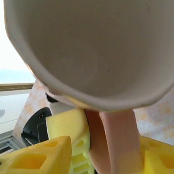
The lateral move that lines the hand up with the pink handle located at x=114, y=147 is 5 mm right.
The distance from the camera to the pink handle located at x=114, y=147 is 72 mm.
